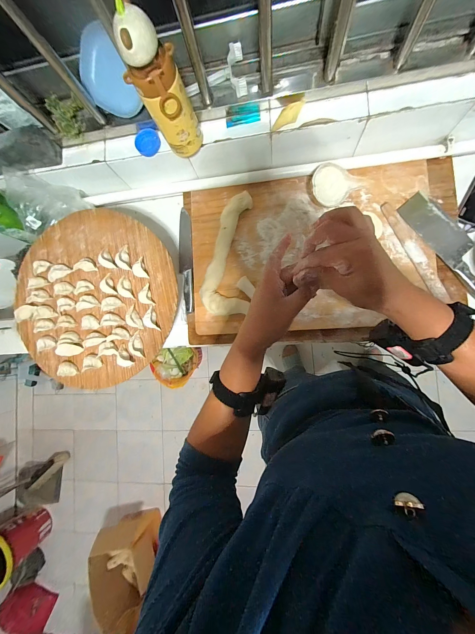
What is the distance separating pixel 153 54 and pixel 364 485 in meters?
0.581

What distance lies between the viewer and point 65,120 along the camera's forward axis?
1.680 ft

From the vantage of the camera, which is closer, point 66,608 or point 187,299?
point 187,299

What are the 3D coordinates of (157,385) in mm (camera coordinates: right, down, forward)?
(-466, 399, 1415)

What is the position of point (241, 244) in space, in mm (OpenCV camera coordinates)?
(11, -189, 640)

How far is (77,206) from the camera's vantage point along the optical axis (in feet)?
2.090

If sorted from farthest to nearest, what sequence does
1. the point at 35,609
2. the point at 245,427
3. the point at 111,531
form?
the point at 35,609 > the point at 111,531 > the point at 245,427

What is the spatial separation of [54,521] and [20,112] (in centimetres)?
189.9

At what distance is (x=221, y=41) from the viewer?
1.573ft

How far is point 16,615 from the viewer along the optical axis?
1.250 meters

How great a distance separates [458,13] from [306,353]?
45.27 inches

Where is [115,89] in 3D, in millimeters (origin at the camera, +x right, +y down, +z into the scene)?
(-258, -482, 516)

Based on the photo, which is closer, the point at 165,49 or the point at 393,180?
the point at 165,49

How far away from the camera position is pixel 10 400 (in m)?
1.427

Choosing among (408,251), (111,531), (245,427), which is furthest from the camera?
(111,531)

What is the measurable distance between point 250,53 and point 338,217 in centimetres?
49.2

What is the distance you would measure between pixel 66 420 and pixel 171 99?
1.702 metres

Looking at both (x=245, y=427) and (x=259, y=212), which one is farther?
(x=259, y=212)

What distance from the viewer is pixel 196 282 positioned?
656 mm

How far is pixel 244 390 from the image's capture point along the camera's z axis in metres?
0.317

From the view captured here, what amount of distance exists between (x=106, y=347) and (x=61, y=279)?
22.9 cm

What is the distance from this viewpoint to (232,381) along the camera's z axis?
0.313m

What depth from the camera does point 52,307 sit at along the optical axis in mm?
599
